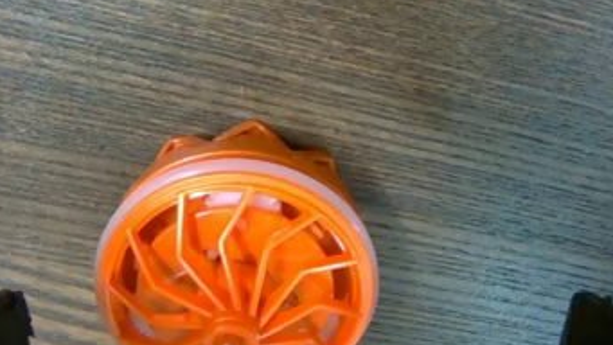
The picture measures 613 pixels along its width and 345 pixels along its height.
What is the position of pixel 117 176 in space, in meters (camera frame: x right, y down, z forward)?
(-0.040, 0.001, 0.123)

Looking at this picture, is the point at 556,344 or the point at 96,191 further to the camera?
the point at 556,344

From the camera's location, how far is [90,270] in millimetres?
133

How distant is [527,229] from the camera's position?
0.434 feet

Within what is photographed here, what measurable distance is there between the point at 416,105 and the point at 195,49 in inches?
1.80

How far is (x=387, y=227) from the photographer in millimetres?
131

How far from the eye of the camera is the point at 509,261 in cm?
13.6

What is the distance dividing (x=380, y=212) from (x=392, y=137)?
0.059 feet

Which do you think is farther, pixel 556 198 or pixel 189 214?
pixel 556 198

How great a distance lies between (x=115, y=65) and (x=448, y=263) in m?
0.084

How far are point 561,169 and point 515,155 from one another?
11mm

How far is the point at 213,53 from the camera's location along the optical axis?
0.113 meters

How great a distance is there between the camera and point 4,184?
0.404 ft

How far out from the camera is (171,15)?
0.109 meters

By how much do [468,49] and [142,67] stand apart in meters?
0.064

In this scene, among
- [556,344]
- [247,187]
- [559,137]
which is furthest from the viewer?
[556,344]

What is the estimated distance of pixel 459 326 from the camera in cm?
14.3

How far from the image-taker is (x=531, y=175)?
0.415 ft

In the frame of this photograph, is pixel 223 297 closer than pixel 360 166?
Yes

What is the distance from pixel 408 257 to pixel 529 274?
0.094 ft

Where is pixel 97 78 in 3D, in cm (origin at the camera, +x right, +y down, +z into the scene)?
(-4.1, -1.9, 11.4)

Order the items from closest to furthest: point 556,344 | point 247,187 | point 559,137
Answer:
point 247,187 → point 559,137 → point 556,344

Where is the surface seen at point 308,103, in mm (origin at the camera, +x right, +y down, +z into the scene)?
(0, -14, 118)
